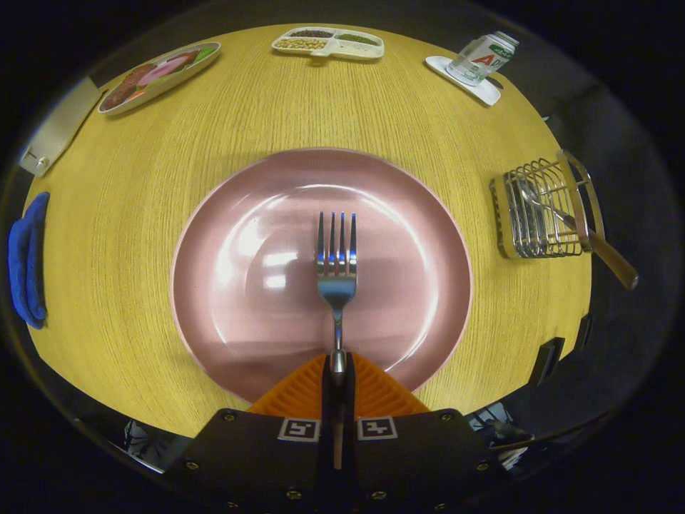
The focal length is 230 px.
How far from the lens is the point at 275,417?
6.3 cm

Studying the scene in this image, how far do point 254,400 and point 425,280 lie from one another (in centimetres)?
15.6

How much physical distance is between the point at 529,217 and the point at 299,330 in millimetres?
233

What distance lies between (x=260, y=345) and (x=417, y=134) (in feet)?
0.831

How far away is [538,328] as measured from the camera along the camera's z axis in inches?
8.28

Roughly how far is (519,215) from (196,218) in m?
0.264

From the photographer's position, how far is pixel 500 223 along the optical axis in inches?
7.98

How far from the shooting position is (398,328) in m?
0.160

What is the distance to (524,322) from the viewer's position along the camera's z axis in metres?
0.204

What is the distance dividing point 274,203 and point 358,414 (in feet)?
0.482

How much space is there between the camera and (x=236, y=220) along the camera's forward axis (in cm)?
14.2

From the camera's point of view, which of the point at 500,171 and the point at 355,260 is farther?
the point at 500,171

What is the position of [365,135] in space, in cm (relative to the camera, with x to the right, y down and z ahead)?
(2.1, -12.6, 18.4)

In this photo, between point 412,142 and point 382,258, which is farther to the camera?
point 412,142

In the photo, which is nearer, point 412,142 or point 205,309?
point 205,309

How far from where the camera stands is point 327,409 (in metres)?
0.076

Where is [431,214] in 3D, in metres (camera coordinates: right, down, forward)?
(0.064, -0.036, 0.159)

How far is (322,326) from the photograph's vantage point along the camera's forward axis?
15.1 centimetres

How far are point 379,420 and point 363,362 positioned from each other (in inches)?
2.37

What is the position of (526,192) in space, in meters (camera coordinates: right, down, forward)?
(0.181, -0.076, 0.170)

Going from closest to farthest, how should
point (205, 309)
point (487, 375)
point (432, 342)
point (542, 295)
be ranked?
1. point (205, 309)
2. point (432, 342)
3. point (487, 375)
4. point (542, 295)

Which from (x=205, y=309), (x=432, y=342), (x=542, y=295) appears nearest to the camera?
(x=205, y=309)

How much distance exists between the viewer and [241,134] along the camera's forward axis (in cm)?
16.1
